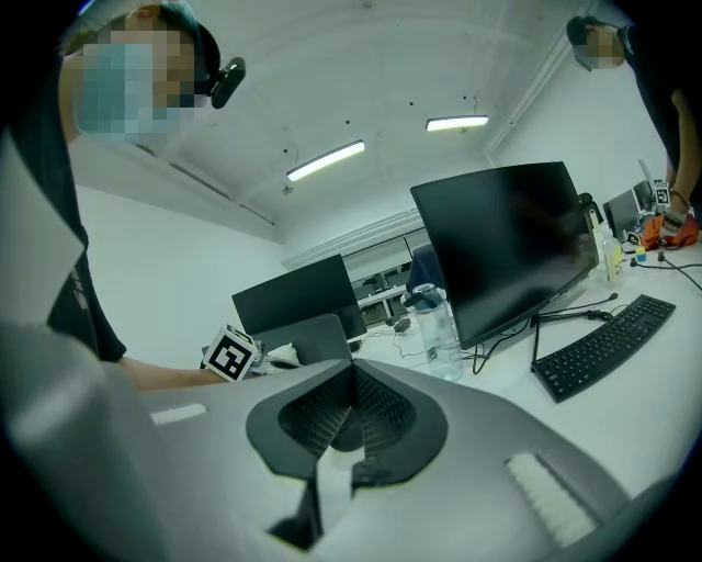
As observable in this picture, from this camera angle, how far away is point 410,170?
9.857ft

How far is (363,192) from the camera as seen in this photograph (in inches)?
127.26

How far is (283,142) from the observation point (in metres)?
1.987

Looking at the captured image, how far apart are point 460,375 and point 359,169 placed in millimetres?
3582

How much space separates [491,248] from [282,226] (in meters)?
4.060

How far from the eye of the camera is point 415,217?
2999 mm

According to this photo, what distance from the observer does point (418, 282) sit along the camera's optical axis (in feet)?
3.635

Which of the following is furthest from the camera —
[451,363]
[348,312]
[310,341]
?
[348,312]

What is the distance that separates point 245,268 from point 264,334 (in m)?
2.268

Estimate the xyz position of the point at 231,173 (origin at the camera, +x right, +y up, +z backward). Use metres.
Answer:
(-2.040, 1.721, -2.127)

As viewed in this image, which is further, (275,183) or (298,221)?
(298,221)

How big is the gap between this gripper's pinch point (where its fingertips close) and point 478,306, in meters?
0.331

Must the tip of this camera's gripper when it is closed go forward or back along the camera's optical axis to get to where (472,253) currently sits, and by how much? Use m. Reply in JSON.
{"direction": "forward", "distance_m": 0.192}

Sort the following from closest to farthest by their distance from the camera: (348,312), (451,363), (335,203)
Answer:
(451,363) < (348,312) < (335,203)

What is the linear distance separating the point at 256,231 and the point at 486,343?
3.604 meters

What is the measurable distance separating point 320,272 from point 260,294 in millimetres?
317

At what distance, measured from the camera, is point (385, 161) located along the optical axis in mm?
2910

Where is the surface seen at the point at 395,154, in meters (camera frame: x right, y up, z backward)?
(0.795, 2.394, -2.751)

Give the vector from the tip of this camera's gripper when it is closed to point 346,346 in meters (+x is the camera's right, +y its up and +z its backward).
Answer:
(-0.020, -0.169, -0.403)

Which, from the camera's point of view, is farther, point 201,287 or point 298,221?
point 298,221

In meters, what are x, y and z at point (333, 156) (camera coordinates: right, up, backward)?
(-0.279, 1.642, -1.958)

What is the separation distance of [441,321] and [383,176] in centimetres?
355.3

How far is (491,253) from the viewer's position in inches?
11.52

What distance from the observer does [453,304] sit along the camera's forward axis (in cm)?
30.8

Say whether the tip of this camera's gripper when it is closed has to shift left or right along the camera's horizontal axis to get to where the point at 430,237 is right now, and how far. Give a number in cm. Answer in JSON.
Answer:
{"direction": "right", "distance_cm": 16.0}

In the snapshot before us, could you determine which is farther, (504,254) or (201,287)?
(201,287)

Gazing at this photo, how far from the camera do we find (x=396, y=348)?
673 millimetres
